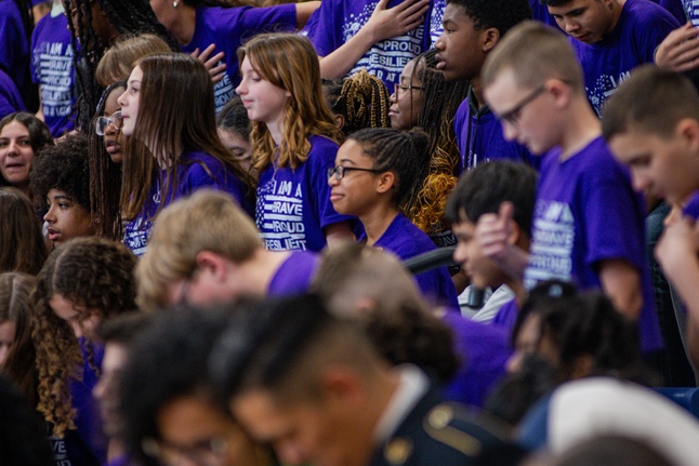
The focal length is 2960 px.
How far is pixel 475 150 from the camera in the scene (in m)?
10.2

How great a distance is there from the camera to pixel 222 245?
7.51 meters

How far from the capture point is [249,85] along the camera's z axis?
408 inches

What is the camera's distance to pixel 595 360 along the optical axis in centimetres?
593

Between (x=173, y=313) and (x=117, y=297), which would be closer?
(x=173, y=313)

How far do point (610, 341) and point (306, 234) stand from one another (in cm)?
427

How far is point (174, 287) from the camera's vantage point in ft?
24.6

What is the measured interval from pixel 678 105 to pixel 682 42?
3.00 m

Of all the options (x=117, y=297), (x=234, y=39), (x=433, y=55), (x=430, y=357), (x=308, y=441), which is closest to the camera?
(x=308, y=441)

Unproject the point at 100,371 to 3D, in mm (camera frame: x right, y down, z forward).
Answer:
(-769, 427, 9135)

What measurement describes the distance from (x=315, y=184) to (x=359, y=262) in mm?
3617

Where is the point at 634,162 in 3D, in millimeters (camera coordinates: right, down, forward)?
(627, -155, 6496)

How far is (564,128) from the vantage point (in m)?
7.13

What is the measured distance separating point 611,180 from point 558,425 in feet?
7.15

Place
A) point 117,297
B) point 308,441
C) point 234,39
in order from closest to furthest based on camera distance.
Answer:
point 308,441, point 117,297, point 234,39

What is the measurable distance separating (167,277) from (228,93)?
516 centimetres

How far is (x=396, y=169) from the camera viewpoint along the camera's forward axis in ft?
32.0

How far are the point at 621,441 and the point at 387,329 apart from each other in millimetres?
1814

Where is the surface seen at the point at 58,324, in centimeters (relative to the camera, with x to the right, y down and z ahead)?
(-92, 29, 935)

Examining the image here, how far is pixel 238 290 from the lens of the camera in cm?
750

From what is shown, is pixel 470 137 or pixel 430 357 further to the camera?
pixel 470 137

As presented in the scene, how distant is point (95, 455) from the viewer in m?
9.04

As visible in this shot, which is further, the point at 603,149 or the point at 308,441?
the point at 603,149
